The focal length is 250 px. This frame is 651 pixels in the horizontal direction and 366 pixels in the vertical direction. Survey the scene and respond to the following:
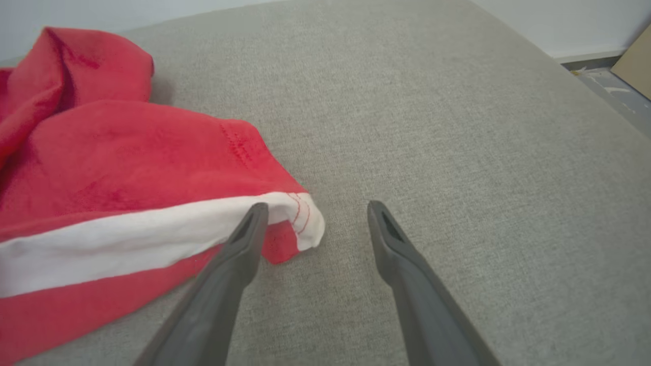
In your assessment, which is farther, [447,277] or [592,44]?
[592,44]

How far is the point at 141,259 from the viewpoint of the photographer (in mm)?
121

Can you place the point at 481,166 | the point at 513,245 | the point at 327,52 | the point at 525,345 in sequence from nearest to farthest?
the point at 525,345
the point at 513,245
the point at 481,166
the point at 327,52

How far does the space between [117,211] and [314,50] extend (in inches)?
8.07

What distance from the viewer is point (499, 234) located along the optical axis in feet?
0.450

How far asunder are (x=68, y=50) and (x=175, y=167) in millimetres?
108

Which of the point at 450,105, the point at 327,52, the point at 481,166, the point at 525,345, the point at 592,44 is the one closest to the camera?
the point at 525,345

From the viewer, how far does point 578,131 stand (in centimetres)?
17.3

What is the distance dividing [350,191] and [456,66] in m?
0.161

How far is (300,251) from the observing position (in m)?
0.136

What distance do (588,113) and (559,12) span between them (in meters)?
0.629

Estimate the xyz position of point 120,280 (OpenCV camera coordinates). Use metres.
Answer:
(-0.104, 0.040, 0.122)

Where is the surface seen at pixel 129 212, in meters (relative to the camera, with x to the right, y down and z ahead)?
(-0.096, 0.005, 0.118)

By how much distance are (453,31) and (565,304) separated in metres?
0.263

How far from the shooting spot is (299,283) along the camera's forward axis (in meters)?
0.129

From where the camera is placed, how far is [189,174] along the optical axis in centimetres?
14.1

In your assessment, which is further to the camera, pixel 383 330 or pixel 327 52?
pixel 327 52

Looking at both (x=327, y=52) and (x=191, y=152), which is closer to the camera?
(x=191, y=152)

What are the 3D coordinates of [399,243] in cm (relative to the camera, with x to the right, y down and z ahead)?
(2.5, 1.4, 8.5)

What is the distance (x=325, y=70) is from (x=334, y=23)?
0.094 metres

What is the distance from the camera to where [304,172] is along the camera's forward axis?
0.159 metres

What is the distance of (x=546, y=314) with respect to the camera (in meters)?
0.118

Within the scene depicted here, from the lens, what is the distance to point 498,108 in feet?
0.606
